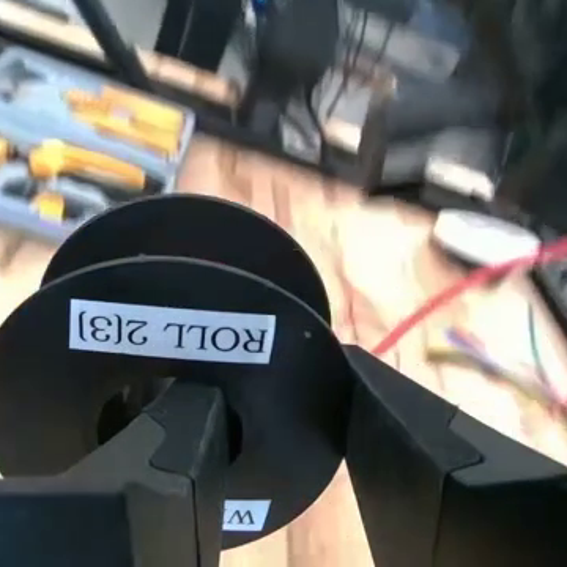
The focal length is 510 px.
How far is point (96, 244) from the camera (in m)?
0.11
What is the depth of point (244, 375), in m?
0.09
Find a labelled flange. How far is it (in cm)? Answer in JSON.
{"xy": [185, 226], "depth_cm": 10.5}
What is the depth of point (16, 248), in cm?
37.0
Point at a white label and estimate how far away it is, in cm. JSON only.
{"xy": [114, 328], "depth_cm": 8.6}
